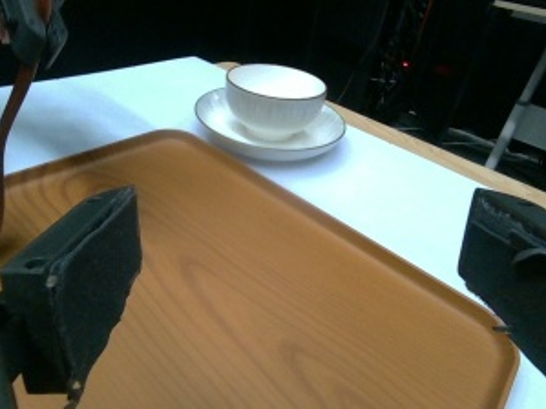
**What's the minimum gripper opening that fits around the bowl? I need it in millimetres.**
104 mm

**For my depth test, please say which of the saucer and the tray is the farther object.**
The saucer

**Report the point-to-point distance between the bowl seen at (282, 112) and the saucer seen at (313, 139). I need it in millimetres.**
66 mm

